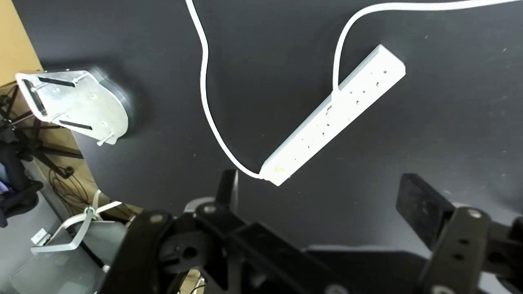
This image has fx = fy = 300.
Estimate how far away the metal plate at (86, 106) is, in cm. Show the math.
Real size ≈ 28.4 cm
Opposite edges: (16, 75), (128, 123)
Size in the image = √((128 − 16)² + (123 − 75)²) = 122 px
Depth = focal length × real size / size in the image = 300 × 28.4 / 122 = 69.8 cm
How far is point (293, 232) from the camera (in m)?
0.76
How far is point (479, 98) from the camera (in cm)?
44.3
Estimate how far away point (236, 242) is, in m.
0.09
